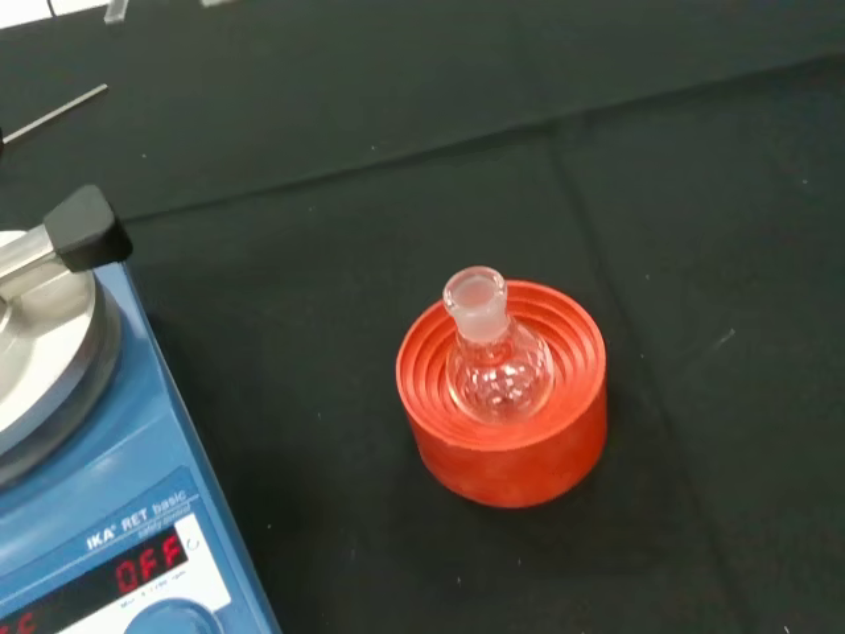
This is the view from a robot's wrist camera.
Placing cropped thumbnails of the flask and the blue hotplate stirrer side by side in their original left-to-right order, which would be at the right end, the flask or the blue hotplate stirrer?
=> the flask
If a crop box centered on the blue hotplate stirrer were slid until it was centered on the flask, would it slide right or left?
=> right
